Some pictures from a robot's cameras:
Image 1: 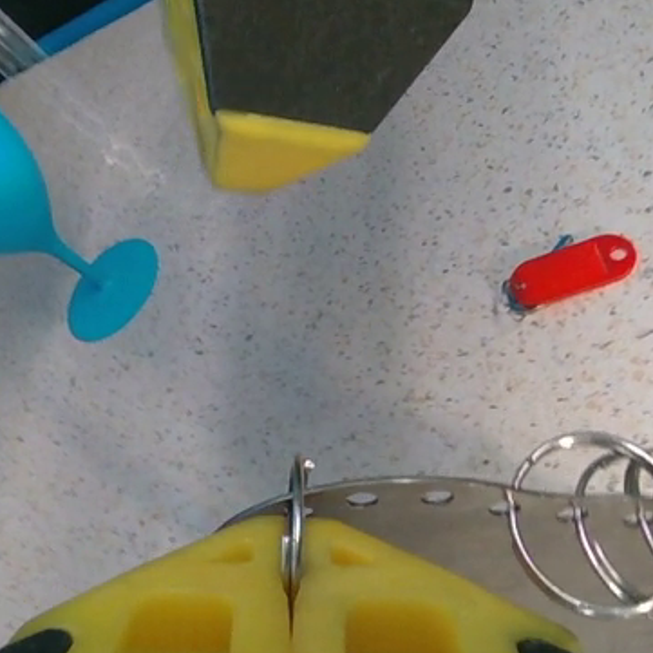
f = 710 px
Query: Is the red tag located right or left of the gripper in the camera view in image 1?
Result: right
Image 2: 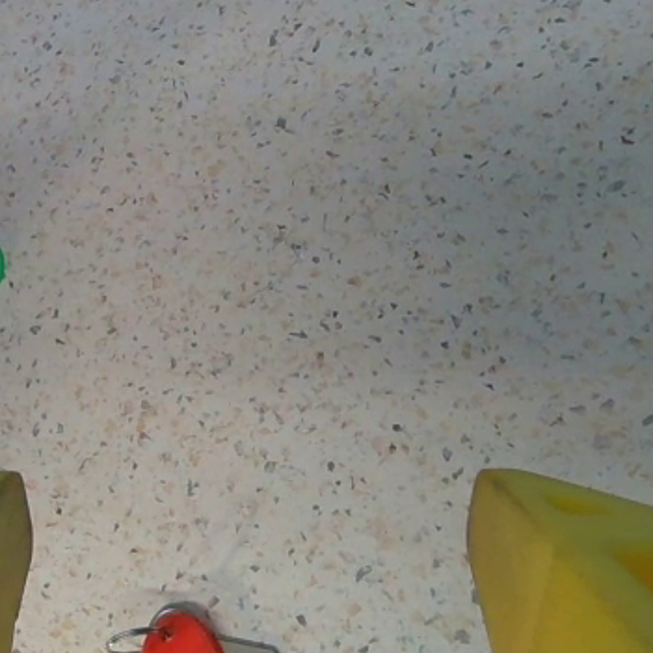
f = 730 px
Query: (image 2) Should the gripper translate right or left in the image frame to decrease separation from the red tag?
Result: left
